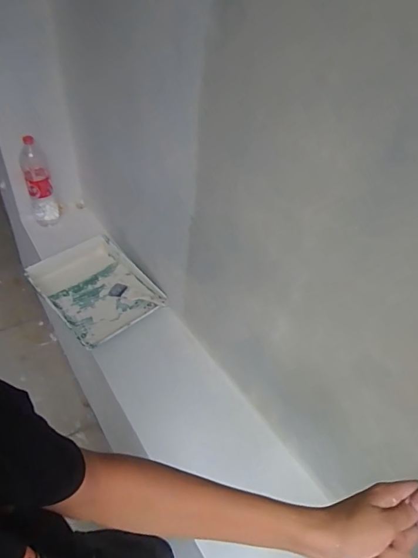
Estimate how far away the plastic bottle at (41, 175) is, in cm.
133.4
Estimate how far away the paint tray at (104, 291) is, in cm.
119.8
